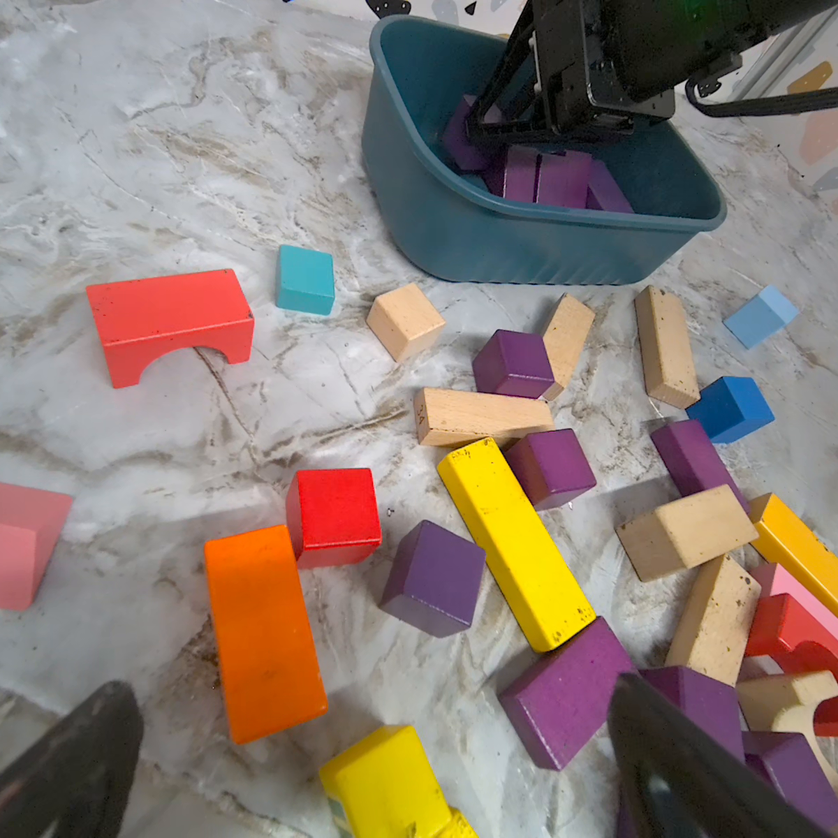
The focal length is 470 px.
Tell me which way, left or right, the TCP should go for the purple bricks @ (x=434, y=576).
right
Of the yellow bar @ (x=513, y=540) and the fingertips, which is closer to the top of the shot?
The yellow bar @ (x=513, y=540)
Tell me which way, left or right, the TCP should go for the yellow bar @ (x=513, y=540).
right
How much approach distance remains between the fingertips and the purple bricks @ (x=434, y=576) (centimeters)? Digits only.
8
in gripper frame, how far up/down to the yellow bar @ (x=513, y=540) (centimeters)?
down by 5
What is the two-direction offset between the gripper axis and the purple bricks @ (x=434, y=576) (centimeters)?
right by 2 and down by 4
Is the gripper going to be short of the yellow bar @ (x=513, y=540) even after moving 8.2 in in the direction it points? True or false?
False
